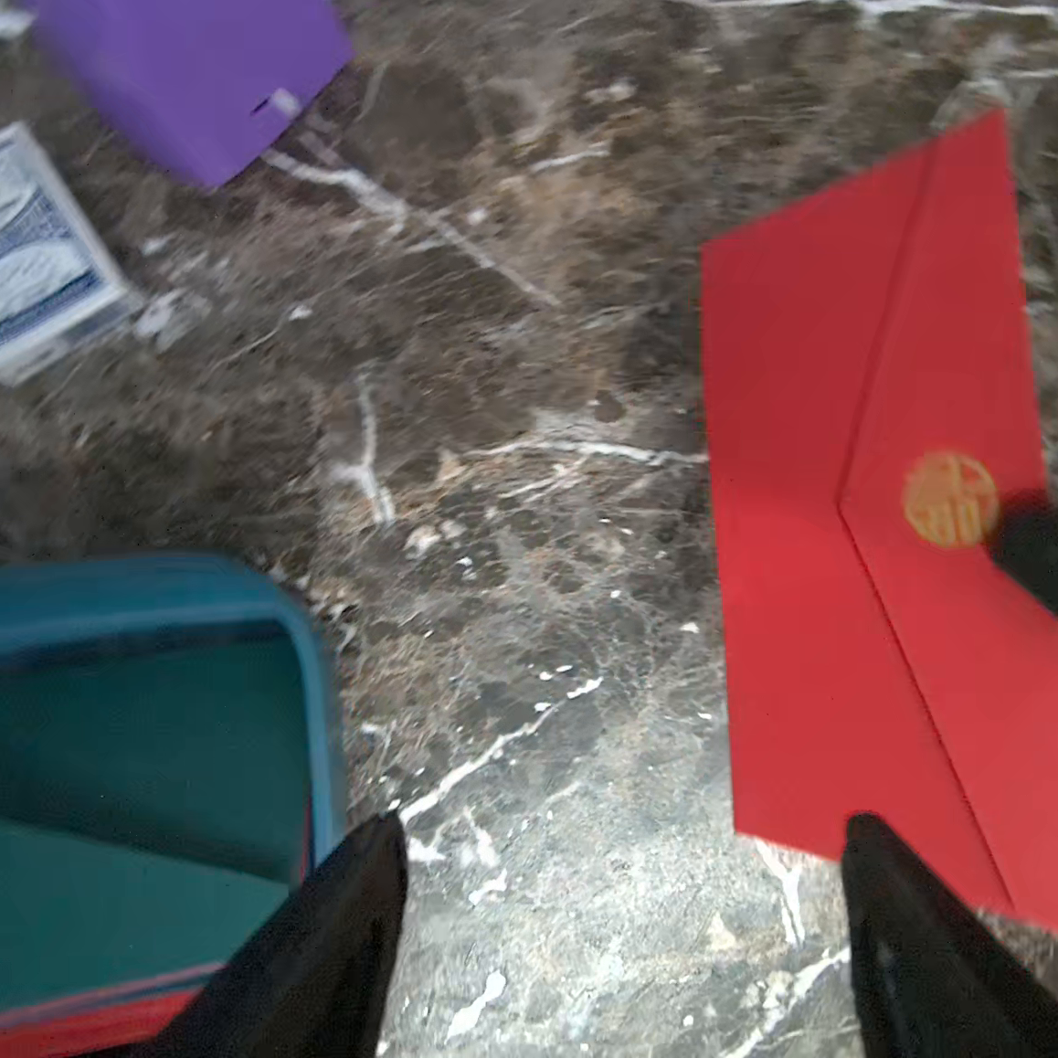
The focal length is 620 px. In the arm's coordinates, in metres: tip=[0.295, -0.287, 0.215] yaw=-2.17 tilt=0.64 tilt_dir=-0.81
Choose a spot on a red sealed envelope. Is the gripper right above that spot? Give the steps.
Red sealed envelope: at (819, 530)
Going straight down, the gripper lands at: (541, 677)
Gap right in the picture ≈ 0.089 m
Gap up in the picture ≈ 0.056 m
Picture right, in the arm's axes = (cos(yaw), sin(yaw)) = (cos(-2.17), sin(-2.17)) = (-0.564, -0.826)
Picture up, in the arm's axes = (-sin(yaw), cos(yaw)) = (0.826, -0.564)
Move = gap right × picture right + gap up × picture up = 0.089 × (-0.564, -0.826) + 0.056 × (0.826, -0.564) = (-0.004, -0.105) m
New position = tip + move = (0.295, -0.287) + (-0.004, -0.105) = (0.291, -0.392) m
Length of the move = √((-0.004)² + (-0.105)²) = 0.105 m
Lined up (within 0.02 m)? 0.105 ≥ 0.02, so no
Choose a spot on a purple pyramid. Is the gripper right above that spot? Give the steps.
Purple pyramid: at (184, 45)
Going straight down, the gripper lands at: (541, 677)
Gap right in the picture ≈ -0.152 m
Gap up in the picture ≈ 0.244 m
Picture right, in the arm's axes = (cos(yaw), sin(yaw)) = (cos(-2.17), sin(-2.17)) = (-0.564, -0.826)
Picture up, in the arm's axes = (-sin(yaw), cos(yaw)) = (0.826, -0.564)
Move = gap right × picture right + gap up × picture up = -0.152 × (-0.564, -0.826) + 0.244 × (0.826, -0.564) = (0.287, -0.012) m
New position = tip + move = (0.295, -0.287) + (0.287, -0.012) = (0.582, -0.299) m
Length of the move = √(0.287² + (-0.012)²) = 0.287 m
Lined up (within 0.02 m)? 0.287 ≥ 0.02, so no
